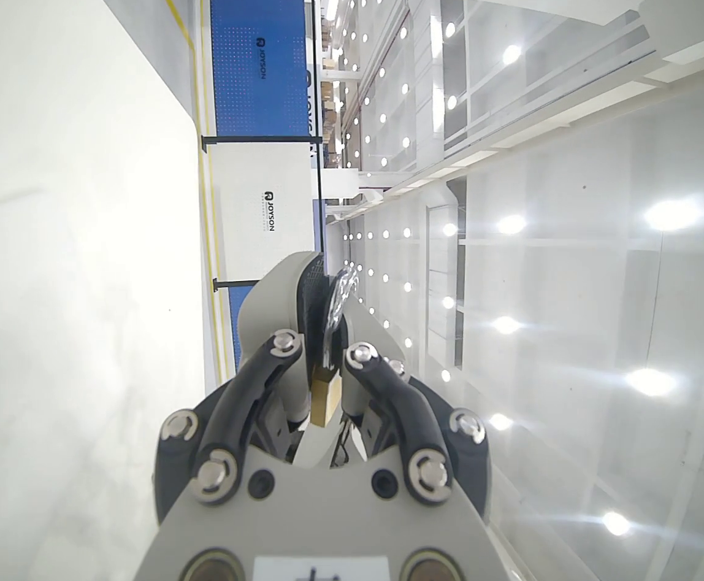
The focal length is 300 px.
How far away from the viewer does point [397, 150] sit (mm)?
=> 6198mm.
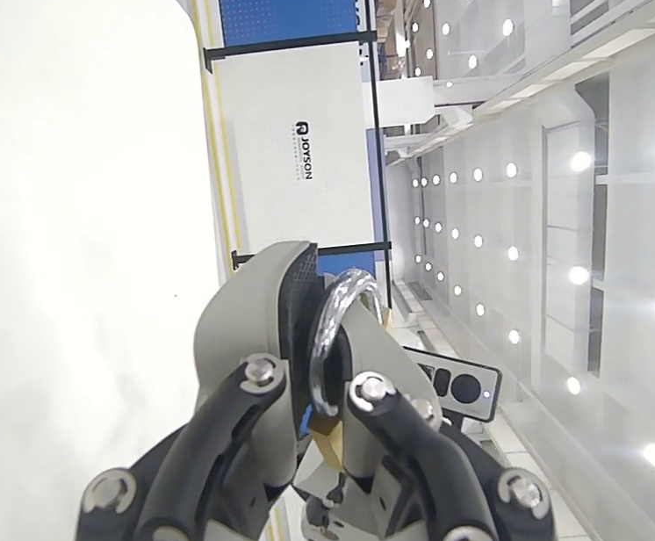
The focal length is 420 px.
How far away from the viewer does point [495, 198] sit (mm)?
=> 6572mm.
